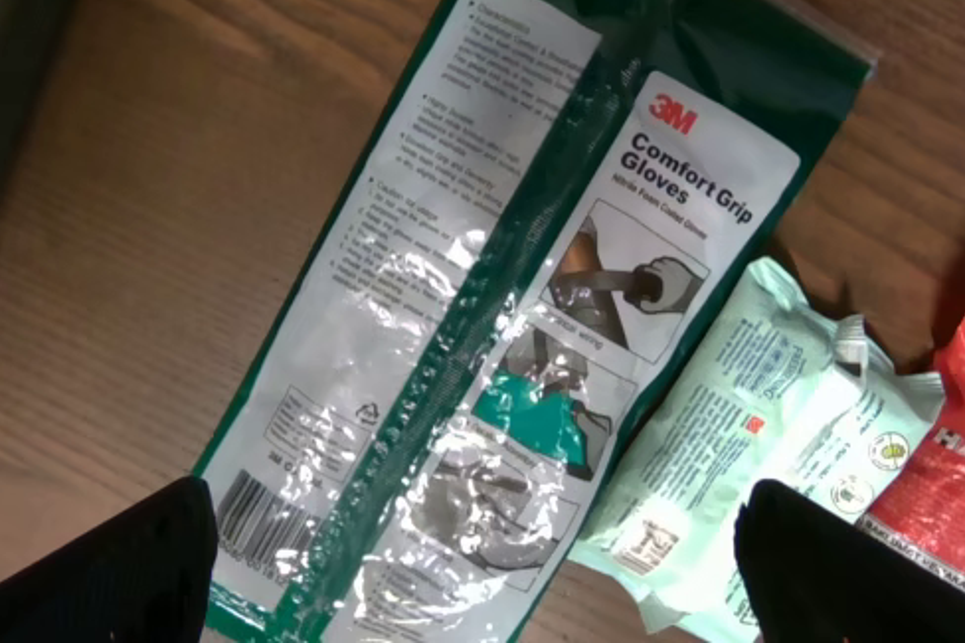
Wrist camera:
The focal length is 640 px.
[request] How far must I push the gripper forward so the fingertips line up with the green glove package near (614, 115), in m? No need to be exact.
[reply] 0.14 m
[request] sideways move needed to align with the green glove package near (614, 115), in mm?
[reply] Right by 47 mm
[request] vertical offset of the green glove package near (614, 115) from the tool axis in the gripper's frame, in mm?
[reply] Up by 30 mm
